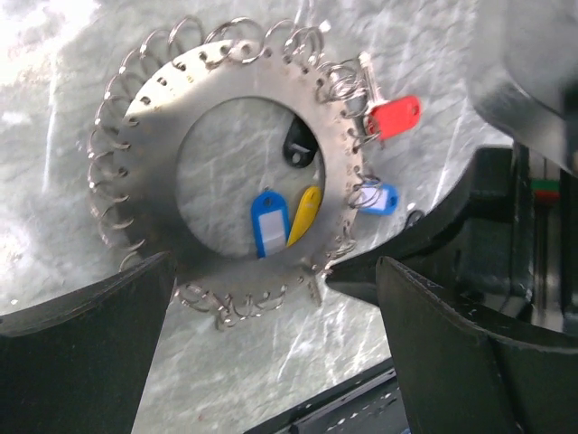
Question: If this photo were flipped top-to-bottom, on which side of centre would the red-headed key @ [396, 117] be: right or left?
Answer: Right

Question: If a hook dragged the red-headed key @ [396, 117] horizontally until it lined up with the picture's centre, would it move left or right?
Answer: Left

